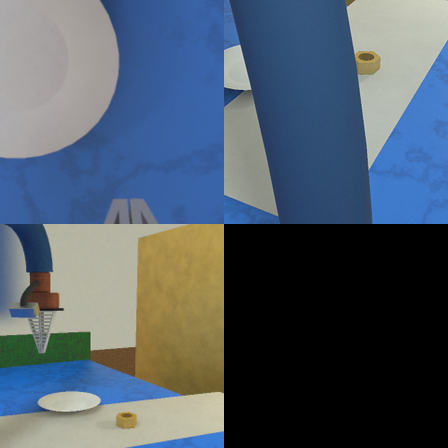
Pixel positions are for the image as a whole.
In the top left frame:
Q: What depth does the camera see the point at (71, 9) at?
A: 20.5cm
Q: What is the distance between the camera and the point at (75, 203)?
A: 30.1cm
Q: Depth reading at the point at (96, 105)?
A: 23.6cm
